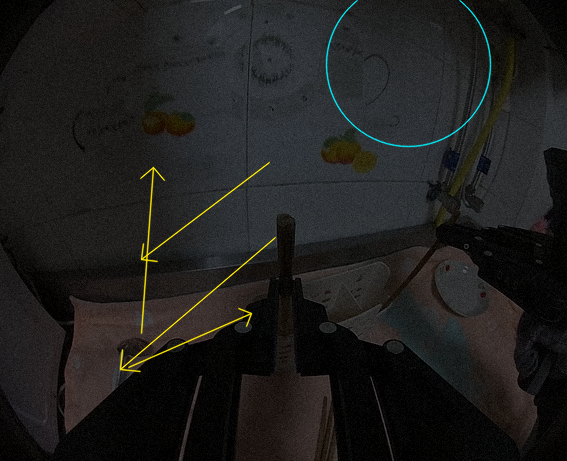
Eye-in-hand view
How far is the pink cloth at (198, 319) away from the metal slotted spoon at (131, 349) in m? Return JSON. {"estimate_m": 0.14}
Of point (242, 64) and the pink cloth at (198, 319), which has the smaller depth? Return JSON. {"estimate": "point (242, 64)"}
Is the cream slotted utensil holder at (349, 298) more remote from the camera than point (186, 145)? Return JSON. {"estimate": true}
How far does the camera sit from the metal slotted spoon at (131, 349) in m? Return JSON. {"estimate_m": 0.25}
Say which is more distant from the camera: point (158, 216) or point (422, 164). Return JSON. {"estimate": "point (422, 164)"}
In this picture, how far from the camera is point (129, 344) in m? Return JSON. {"estimate_m": 0.25}
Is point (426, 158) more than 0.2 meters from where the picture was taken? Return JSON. {"estimate": true}
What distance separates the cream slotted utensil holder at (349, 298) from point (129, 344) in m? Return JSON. {"estimate_m": 0.36}
